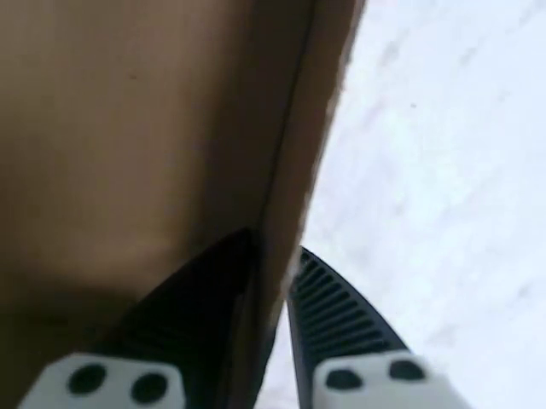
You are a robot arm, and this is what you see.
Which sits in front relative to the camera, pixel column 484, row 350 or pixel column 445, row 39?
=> Pixel column 445, row 39.
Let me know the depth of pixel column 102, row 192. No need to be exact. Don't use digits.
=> Twelve centimetres.
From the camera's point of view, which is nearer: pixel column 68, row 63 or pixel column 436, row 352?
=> Pixel column 68, row 63.
